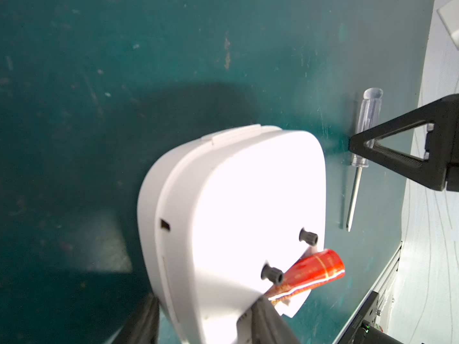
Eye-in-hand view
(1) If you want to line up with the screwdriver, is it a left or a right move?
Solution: Right
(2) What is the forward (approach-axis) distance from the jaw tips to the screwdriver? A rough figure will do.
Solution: ~7 inches
